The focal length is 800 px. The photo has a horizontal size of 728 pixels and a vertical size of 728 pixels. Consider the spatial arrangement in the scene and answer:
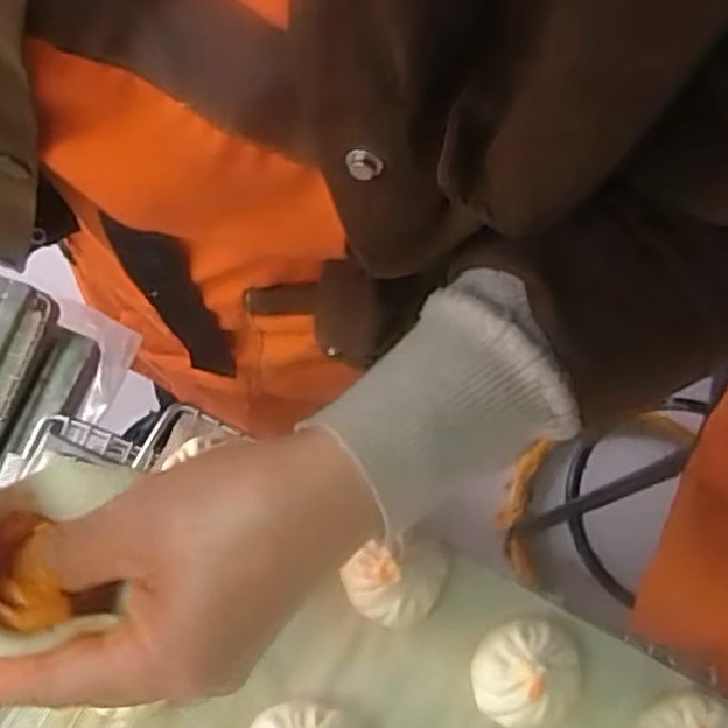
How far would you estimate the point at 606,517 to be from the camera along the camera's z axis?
1.065 m

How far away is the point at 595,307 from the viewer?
24.6 cm

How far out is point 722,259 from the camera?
10.12 inches

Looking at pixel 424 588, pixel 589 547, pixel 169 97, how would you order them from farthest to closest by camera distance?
pixel 589 547, pixel 424 588, pixel 169 97

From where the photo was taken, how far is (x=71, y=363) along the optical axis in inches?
20.58

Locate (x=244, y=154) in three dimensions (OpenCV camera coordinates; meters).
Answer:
(-0.039, -0.066, 0.260)

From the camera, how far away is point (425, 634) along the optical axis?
1.456 feet

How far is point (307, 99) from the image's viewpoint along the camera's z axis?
21.4cm

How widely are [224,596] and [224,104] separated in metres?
0.145

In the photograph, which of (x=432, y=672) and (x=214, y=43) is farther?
(x=432, y=672)

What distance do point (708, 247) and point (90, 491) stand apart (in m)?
0.209

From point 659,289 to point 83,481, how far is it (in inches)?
7.59

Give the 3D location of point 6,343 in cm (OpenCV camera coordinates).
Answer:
(-22.8, -1.3, 49.2)

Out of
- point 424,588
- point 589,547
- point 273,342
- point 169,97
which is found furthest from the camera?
point 589,547

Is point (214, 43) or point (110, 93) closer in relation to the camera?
point (214, 43)

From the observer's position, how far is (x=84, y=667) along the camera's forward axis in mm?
222

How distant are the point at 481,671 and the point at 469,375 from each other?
0.228m

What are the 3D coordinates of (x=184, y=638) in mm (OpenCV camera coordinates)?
(-50, 77, 214)

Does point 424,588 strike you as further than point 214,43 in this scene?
Yes

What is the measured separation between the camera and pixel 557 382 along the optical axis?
239mm

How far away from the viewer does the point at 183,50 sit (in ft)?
0.790

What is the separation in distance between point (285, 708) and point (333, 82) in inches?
11.77

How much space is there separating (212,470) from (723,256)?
6.47 inches
